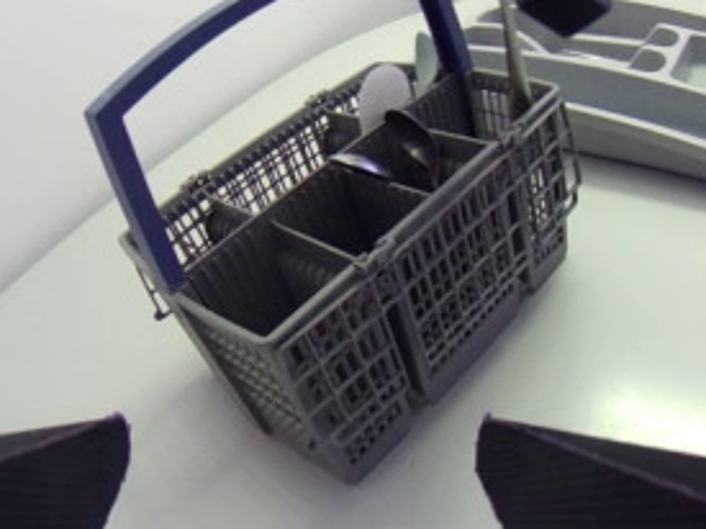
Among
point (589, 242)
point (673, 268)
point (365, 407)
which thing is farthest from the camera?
point (589, 242)

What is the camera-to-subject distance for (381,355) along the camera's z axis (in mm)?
261

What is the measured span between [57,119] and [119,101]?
45.9 centimetres

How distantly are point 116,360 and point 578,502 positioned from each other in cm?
40.3

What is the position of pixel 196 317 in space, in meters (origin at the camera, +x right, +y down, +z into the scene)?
(-0.068, 0.023, 0.245)

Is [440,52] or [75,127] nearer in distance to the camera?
[440,52]

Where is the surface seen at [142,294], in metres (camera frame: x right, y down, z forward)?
(-0.179, 0.024, 0.472)

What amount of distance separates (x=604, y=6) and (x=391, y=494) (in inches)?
9.29

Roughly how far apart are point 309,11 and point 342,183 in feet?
2.044

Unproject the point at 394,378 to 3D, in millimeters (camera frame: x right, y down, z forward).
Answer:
(20, 54, 274)

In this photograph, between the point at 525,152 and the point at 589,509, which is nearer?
the point at 589,509

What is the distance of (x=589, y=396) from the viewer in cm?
28.5

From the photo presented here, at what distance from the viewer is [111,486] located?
8.9 cm

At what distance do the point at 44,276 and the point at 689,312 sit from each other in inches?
22.82

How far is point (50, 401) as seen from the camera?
39.9cm

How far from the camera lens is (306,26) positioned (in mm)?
829

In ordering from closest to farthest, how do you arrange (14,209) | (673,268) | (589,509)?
(589,509), (673,268), (14,209)

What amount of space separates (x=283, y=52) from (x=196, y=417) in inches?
24.14

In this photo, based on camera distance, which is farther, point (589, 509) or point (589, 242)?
point (589, 242)

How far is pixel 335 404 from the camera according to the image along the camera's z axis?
248 mm

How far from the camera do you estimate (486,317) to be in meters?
0.316

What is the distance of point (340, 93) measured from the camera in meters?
0.380

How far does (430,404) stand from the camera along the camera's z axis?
30.8 cm
